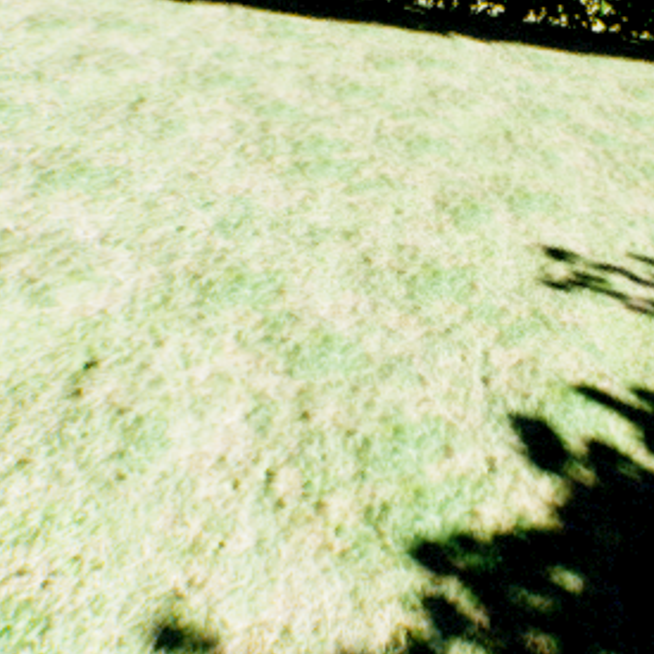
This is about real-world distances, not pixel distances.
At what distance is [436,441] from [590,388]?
1264mm

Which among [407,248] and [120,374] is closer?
[120,374]

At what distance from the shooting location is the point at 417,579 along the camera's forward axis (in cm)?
387

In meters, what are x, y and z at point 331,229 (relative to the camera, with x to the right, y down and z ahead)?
(0.07, -0.82, 6.37)

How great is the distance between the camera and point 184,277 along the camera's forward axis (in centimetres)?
564

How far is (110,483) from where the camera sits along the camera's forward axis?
4206 millimetres

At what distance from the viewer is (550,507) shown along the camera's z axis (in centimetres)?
426

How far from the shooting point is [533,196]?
734cm

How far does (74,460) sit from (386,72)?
23.0 ft

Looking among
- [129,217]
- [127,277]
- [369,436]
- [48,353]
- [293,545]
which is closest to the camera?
[293,545]

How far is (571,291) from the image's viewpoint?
19.7 feet

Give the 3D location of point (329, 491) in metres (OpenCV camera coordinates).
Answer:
(0.05, 0.84, 4.25)

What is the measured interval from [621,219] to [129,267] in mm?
4554

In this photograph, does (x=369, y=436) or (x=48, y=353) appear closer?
(x=369, y=436)

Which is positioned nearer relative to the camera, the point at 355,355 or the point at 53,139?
the point at 355,355

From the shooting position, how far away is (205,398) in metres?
4.72

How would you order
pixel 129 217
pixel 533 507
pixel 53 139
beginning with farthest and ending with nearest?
pixel 53 139 → pixel 129 217 → pixel 533 507

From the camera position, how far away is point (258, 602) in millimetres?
3742

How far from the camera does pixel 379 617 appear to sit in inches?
146

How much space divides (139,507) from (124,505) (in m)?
0.07

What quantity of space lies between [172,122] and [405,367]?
3.94m

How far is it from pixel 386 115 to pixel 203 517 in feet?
18.6

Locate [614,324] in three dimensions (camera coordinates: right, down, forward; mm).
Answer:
(2252, -8, 5704)
